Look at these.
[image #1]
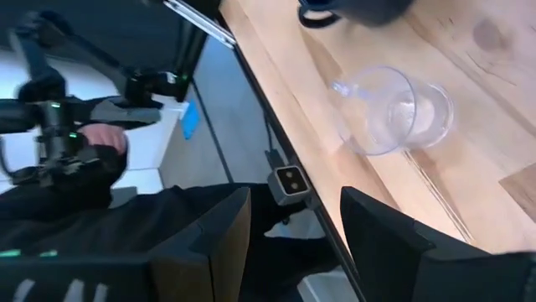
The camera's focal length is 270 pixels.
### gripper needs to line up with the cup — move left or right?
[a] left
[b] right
b

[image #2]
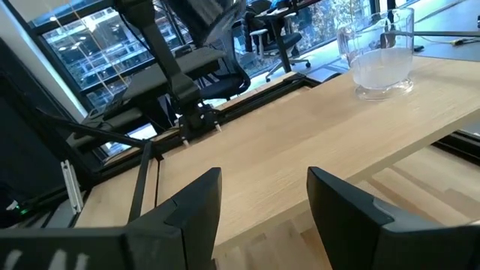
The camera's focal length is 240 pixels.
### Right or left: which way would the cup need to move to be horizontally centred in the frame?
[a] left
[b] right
a

